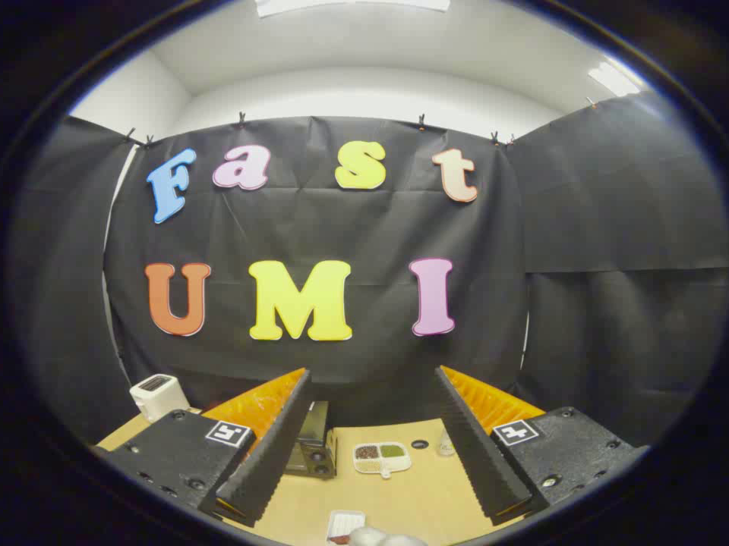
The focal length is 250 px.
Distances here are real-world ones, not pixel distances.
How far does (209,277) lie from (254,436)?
873 mm

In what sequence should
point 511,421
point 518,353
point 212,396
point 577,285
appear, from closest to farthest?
1. point 511,421
2. point 577,285
3. point 212,396
4. point 518,353

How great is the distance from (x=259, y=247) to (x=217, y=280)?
20.9 cm

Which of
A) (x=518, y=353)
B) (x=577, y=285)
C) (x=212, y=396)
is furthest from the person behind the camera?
(x=518, y=353)

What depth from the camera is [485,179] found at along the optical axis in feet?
2.961

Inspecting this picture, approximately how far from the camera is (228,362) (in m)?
0.731

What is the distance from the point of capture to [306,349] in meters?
0.786

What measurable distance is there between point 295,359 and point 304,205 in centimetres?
62.0

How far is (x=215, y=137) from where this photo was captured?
78.7 centimetres

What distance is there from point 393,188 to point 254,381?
96.9 cm

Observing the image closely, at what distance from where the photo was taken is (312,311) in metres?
0.810

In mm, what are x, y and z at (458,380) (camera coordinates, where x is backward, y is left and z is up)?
(-122, -54, -72)

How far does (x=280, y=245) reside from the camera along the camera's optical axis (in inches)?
32.18

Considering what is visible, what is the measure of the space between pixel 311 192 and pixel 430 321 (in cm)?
68.1

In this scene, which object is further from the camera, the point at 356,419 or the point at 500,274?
the point at 500,274

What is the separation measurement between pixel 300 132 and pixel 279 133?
0.093 metres

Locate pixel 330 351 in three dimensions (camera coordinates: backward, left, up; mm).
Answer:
(-791, 117, -307)

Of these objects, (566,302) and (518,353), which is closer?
(566,302)

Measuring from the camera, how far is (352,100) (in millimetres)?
863

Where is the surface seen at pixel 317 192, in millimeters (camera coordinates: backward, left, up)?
(-838, 175, 334)

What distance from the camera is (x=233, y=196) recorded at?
0.796 meters

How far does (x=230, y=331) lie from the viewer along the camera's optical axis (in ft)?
2.472

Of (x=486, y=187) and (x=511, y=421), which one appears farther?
(x=486, y=187)
